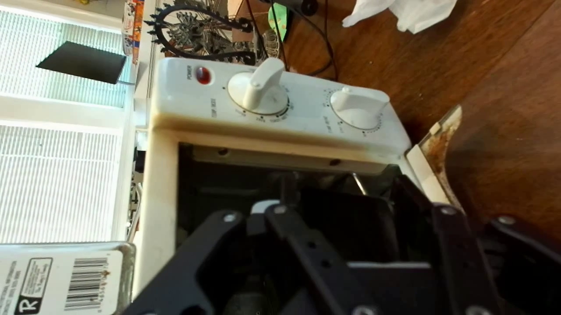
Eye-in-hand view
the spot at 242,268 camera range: 12 centimetres
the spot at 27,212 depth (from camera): 177 centimetres
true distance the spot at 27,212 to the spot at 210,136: 211 centimetres
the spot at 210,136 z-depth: 18 centimetres
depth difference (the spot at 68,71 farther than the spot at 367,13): 142 centimetres
